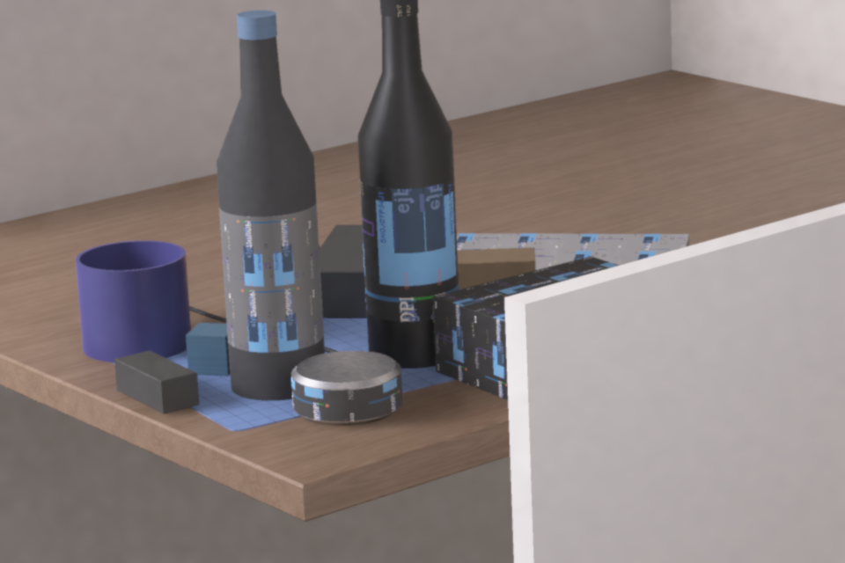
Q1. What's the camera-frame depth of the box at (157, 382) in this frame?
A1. 2.21 metres

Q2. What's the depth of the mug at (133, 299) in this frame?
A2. 2.33 metres

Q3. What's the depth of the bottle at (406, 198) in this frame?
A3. 2.25 metres

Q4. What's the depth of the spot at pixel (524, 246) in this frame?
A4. 2.55 metres

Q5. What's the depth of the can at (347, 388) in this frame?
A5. 2.16 metres

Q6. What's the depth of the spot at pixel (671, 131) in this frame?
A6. 3.02 metres

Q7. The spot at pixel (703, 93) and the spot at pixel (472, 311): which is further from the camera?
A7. the spot at pixel (703, 93)

